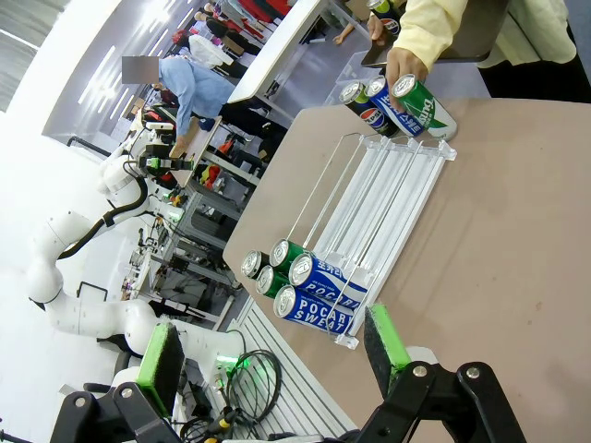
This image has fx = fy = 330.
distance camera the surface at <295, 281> Approx. 49.6 cm
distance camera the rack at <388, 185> Approx. 62.2 cm
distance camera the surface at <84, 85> Approx. 383.2 cm
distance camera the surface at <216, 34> Approx. 454.7 cm
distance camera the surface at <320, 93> Approx. 334.1 cm
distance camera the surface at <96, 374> Approx. 297.5 cm
